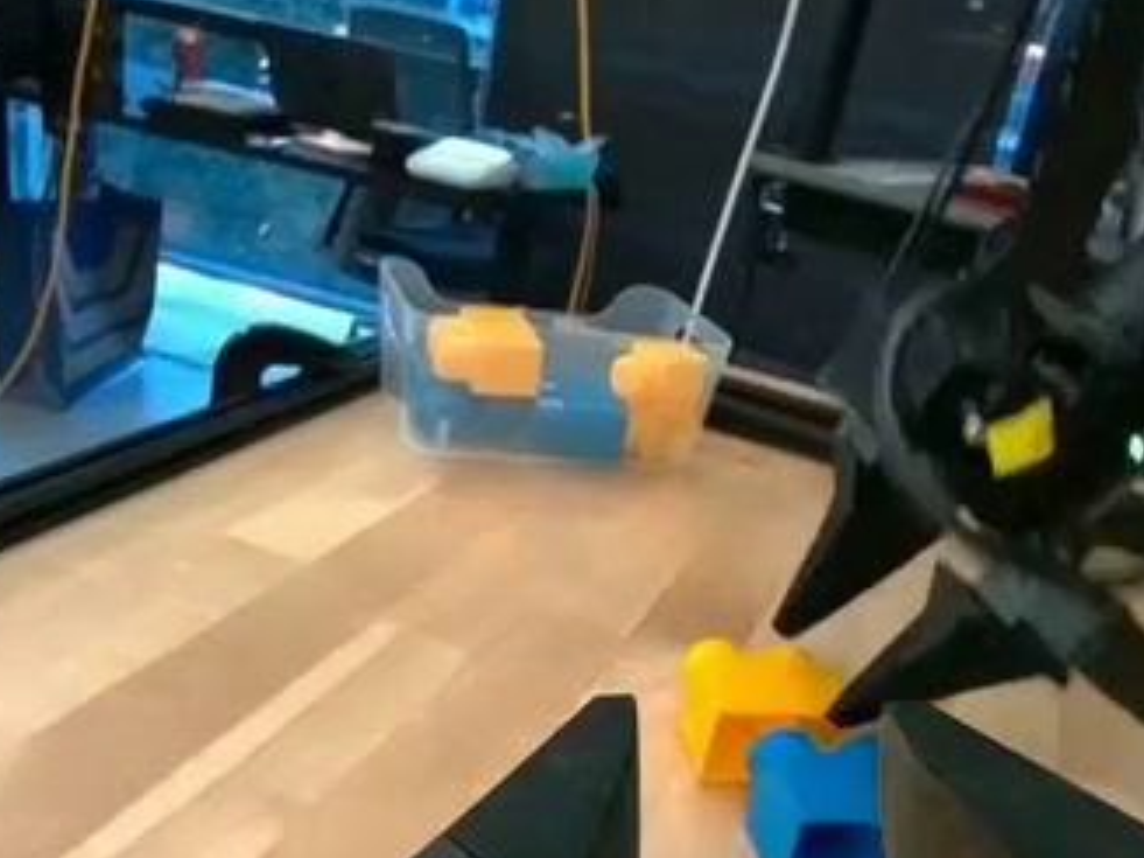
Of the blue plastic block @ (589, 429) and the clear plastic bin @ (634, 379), the blue plastic block is less tall.
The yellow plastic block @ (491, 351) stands 0.075m high.
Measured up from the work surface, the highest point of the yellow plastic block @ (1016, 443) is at 0.157m.
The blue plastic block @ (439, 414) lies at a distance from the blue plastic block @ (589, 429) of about 0.087m.
